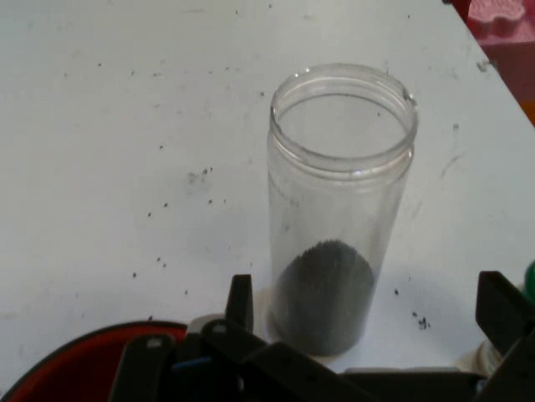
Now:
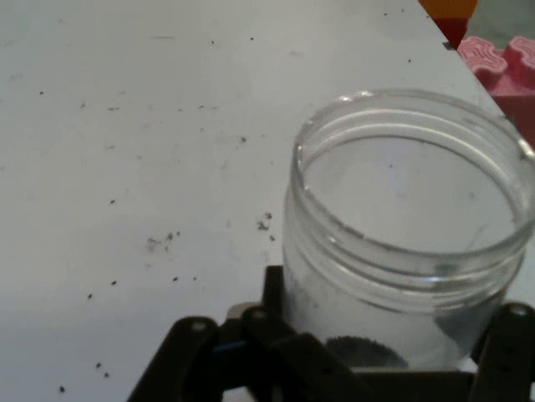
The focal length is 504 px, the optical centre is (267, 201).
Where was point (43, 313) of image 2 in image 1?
[117, 227]
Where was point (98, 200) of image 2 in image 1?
[149, 147]
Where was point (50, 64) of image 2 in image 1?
[104, 40]
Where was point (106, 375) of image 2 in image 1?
[164, 266]
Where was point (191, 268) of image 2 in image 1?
[222, 194]
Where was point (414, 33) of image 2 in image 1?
out of view
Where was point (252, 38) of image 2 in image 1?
[270, 6]
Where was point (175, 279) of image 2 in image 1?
[210, 201]
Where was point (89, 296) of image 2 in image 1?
[149, 214]
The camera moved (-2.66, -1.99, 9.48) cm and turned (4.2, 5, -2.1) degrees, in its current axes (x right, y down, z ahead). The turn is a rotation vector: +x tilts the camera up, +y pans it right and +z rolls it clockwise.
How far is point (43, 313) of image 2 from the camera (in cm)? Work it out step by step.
Same point in image 1: (117, 227)
Lens distortion: small
With the camera's turn undone = (117, 227) rotated by (-4.2, -5, 2.1) degrees = (65, 259)
Shift in y = 259 − 313 = -54 px
Pixels from centre = 259 − 201 = 58 px
Depth = (focal length × move down − pixels from centre × move ahead) ÷ shift = (504 × (-1.99) − 58 × 9.48) ÷ (-54) = (-1002.96 − 549.84) ÷ (-54) = -1552.8 ÷ (-54) = 28.8 cm
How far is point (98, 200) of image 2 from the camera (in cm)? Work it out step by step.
Same point in image 1: (149, 147)
Lens distortion: small
With the camera's turn undone = (149, 147) rotated by (-4.2, -5, 2.1) degrees = (104, 178)
Shift in y = 178 − 200 = -22 px
Pixels from centre = 178 − 201 = -23 px
Depth = (focal length × move down − pixels from centre × move ahead) ÷ shift = (504 × (-1.99) − (-23) × 9.48) ÷ (-22) = (-1002.96 − (-218.04)) ÷ (-22) = -784.92 ÷ (-22) = 35.7 cm
